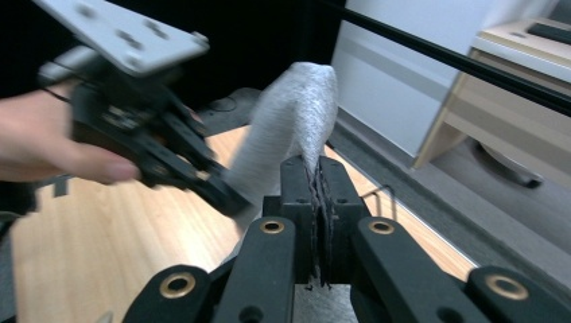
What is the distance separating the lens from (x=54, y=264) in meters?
0.419

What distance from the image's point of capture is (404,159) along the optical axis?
5.296 ft

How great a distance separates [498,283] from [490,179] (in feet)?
6.166

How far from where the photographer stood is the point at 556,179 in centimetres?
112.0

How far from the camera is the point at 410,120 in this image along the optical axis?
1.525 metres

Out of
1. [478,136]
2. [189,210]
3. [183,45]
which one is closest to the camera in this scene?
[183,45]

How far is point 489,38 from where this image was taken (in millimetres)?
1118

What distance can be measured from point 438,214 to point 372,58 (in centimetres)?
87.9

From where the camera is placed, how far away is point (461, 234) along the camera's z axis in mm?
1284

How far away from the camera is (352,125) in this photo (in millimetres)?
1854

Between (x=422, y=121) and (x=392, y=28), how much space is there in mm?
549

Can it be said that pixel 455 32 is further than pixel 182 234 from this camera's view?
Yes

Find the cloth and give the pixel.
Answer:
(290, 128)

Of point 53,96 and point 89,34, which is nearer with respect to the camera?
point 89,34

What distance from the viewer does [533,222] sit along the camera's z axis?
137.7 centimetres

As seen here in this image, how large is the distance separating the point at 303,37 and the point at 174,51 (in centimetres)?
139.4

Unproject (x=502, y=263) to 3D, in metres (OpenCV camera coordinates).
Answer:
(0.900, 0.416, 1.192)

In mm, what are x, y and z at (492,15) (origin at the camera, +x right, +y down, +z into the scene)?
(805, -569, 1122)
